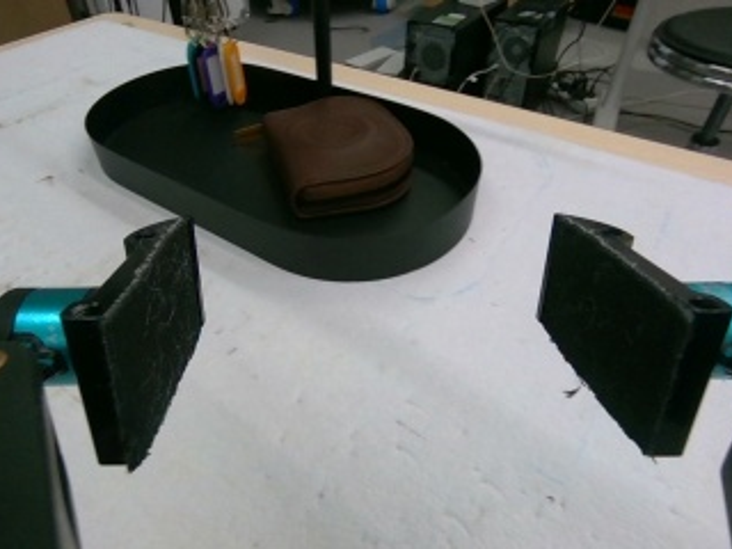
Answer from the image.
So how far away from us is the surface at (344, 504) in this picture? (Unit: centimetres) about 18.1 centimetres
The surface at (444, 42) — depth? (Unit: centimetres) about 148.2 centimetres
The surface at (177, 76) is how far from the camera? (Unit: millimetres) about 410 millimetres
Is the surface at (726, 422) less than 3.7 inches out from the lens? no
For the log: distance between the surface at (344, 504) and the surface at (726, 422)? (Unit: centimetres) about 15.6 centimetres
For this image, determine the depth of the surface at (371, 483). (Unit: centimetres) about 18.7 centimetres
